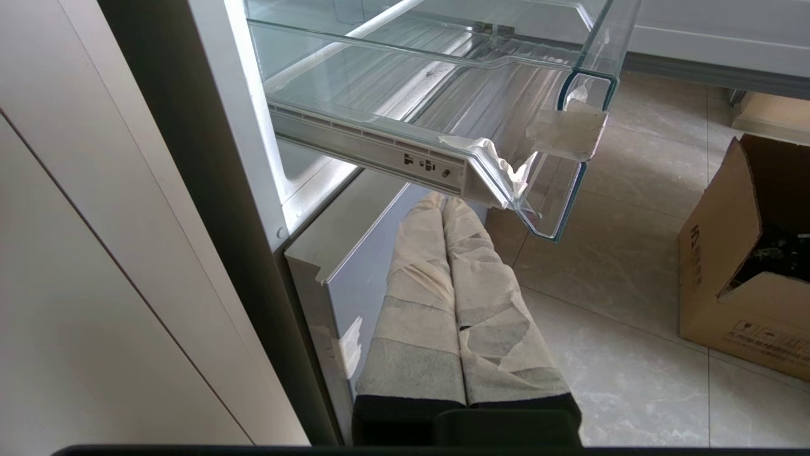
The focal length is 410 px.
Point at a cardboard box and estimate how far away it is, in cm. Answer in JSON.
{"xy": [747, 320], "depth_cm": 102.2}
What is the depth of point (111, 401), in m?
0.280
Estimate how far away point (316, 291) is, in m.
0.366
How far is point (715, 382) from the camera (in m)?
1.084
